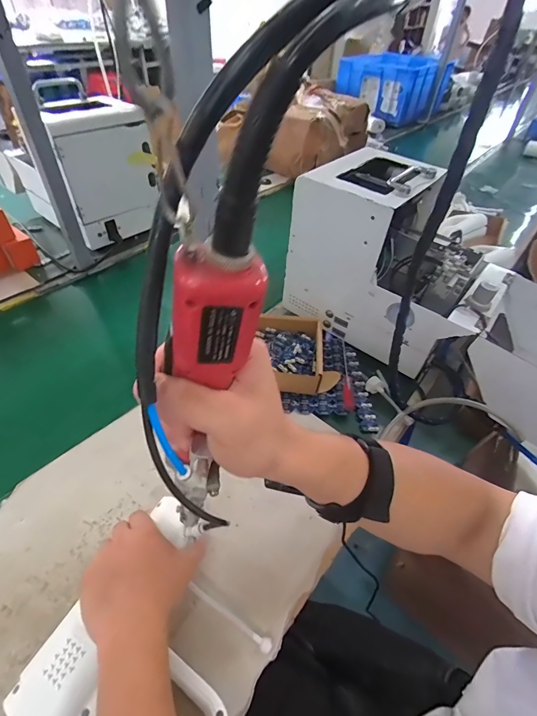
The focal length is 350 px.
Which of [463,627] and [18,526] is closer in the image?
[18,526]

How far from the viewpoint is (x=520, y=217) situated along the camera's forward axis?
1288mm

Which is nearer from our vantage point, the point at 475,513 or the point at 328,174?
the point at 475,513

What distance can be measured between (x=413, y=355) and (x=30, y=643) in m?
0.623

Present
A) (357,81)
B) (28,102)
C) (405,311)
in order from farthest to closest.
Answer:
(357,81), (28,102), (405,311)

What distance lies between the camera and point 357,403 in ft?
1.942

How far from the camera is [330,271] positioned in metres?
0.615

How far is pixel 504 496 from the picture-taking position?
0.315 meters

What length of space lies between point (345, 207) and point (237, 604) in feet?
1.769

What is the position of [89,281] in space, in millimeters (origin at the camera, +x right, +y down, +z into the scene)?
(-428, -182, 843)

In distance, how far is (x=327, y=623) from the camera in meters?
0.518

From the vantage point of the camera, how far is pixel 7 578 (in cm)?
39.5

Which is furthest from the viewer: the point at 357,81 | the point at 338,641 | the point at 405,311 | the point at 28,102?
the point at 357,81

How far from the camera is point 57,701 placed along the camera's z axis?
11.51 inches

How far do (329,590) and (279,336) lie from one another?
430 mm

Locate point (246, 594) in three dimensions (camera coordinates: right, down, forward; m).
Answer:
(-0.025, 0.270, 0.403)

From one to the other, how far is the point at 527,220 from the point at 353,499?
148.5cm

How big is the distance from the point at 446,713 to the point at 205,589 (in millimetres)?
301

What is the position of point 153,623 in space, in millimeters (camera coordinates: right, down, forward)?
(-100, 231, 306)

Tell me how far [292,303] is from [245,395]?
0.535m

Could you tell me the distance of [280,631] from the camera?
381 mm

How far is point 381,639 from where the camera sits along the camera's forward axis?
521 millimetres
